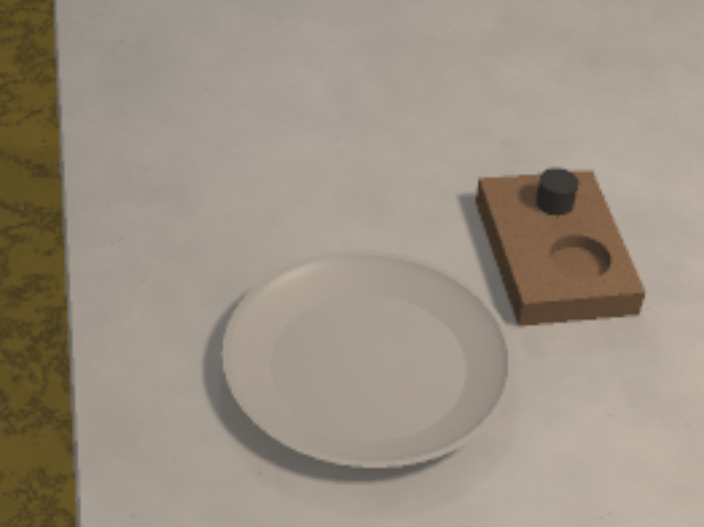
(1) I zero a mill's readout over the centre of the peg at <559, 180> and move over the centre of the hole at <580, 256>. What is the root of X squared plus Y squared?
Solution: 4.2 centimeters
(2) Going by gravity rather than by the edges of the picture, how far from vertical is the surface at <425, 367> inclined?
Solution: 90°
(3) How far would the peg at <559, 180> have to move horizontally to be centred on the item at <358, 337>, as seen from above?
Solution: 14.6 centimeters
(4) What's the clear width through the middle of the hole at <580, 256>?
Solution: 3.2 centimeters
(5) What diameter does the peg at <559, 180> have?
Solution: 2.1 centimeters
